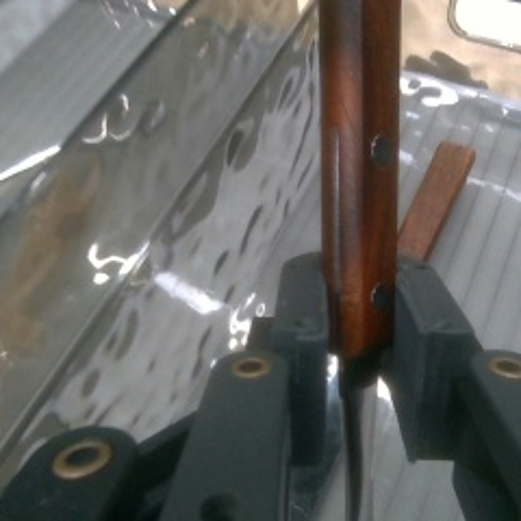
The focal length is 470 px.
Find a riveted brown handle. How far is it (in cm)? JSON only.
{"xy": [357, 142], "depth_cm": 8.3}
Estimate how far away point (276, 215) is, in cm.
20.5
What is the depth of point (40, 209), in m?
0.131
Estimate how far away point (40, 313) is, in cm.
14.6
